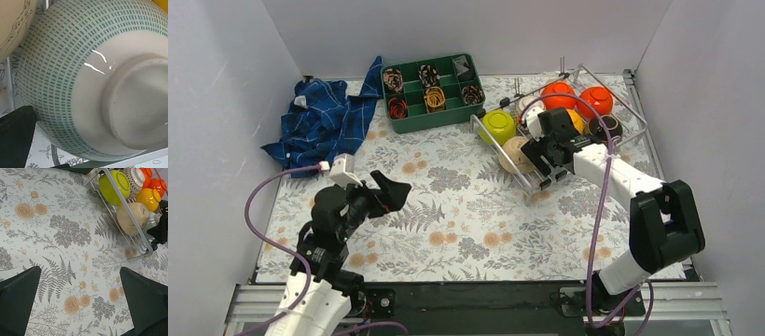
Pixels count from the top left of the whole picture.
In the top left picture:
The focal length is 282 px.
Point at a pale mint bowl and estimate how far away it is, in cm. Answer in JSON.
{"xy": [101, 79], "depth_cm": 13.1}
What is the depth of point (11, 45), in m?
0.111
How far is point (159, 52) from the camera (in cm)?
14.0
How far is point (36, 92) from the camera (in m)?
0.142
